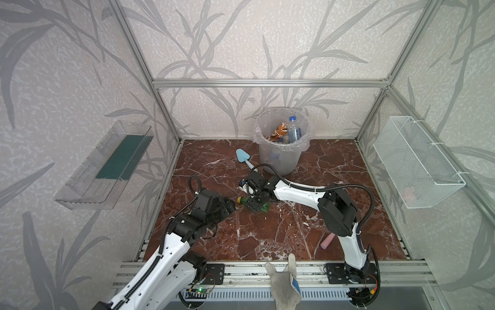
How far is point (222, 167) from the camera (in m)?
1.101
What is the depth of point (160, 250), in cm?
47.2
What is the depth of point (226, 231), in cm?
86.4
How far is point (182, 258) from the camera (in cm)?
65.3
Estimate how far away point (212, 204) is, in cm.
60.2
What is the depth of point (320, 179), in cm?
104.6
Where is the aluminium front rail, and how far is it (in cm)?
(308, 272), 76.6 cm
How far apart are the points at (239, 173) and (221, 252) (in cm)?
41.6
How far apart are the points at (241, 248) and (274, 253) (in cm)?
14.1
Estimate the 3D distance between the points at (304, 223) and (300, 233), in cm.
5.2
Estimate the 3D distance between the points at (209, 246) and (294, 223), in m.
0.392
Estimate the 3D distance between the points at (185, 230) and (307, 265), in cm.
54.0
